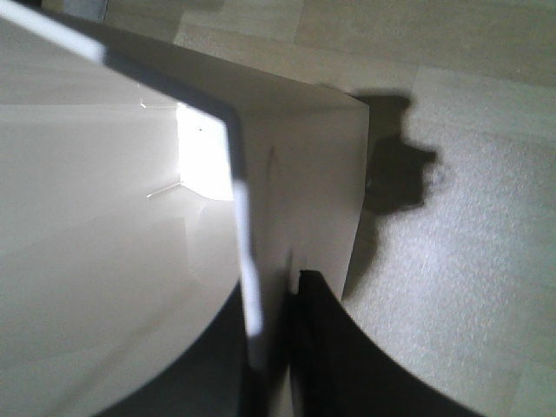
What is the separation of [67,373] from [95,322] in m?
0.050

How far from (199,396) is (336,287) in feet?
0.595

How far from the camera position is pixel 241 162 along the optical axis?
0.238 feet

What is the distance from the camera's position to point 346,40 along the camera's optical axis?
2.680 ft

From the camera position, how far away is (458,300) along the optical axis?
738 mm

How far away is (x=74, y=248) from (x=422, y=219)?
578 millimetres

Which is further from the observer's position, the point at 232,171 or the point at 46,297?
the point at 46,297

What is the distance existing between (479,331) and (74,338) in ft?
2.170

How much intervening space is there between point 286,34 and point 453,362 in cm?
67.4

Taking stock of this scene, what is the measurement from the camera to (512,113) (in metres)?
0.731

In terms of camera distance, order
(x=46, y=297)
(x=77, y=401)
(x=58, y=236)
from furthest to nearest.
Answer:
(x=58, y=236) → (x=46, y=297) → (x=77, y=401)

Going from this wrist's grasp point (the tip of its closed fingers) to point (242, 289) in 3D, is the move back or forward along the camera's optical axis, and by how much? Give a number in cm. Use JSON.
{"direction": "back", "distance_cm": 2.5}

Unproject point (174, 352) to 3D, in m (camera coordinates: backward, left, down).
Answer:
(-0.261, 0.063, 0.096)

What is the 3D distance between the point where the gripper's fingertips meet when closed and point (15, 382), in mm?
201

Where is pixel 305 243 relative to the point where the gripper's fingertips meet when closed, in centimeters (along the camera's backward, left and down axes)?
(-1.6, -0.8, -1.4)

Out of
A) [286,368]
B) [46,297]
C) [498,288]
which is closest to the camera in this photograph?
[286,368]

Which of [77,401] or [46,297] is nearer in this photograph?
[77,401]

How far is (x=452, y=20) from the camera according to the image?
2.514ft

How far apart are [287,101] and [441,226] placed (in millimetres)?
703

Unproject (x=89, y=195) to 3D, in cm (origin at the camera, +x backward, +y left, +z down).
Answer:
(-40.4, 17.7, 0.2)

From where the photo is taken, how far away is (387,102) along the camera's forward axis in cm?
78.9

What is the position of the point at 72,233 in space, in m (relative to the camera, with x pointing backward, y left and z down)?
(-0.387, 0.185, 0.035)

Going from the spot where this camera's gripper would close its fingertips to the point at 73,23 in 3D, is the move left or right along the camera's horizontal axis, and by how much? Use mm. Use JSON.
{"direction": "left", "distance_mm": 39}

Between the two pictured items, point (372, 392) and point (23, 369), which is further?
point (23, 369)

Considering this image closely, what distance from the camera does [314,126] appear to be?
13.1 centimetres

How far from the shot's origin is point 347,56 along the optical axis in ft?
2.671

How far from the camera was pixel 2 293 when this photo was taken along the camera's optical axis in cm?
30.4
